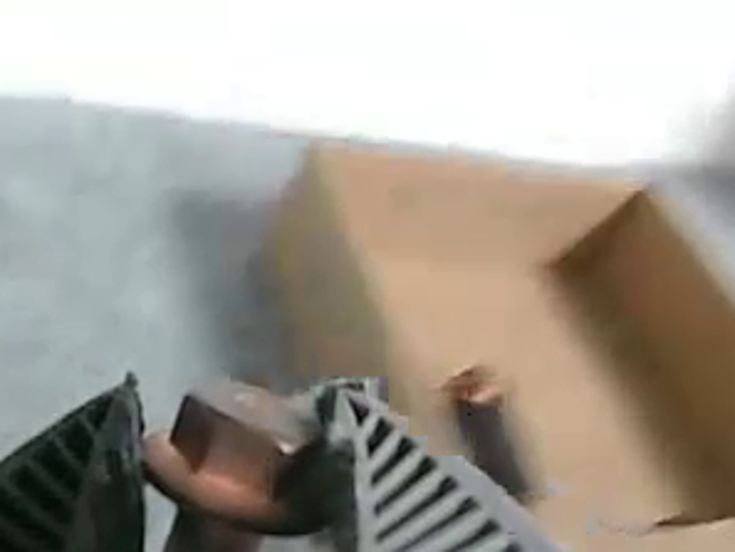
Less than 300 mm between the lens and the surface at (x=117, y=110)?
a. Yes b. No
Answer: b
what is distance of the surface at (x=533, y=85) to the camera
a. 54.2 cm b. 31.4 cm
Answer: a
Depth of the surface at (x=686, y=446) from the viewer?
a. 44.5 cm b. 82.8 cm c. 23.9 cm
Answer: a
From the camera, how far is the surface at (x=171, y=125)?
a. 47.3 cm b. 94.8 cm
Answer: a
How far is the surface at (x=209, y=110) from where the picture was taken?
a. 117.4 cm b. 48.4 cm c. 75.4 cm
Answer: b
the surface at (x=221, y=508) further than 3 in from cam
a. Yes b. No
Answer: a
